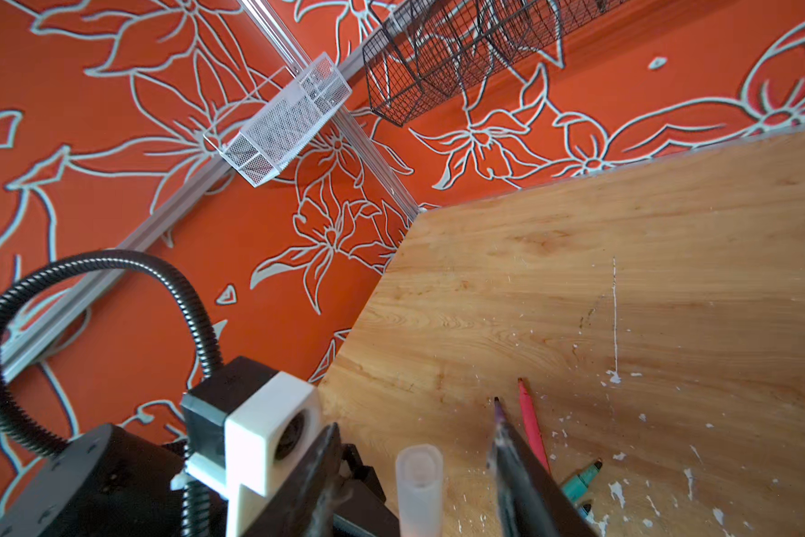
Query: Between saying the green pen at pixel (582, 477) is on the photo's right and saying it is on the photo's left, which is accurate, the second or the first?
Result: the first
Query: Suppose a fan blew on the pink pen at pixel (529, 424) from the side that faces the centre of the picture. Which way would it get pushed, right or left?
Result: right
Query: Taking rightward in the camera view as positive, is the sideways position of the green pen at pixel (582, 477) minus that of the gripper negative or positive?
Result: positive
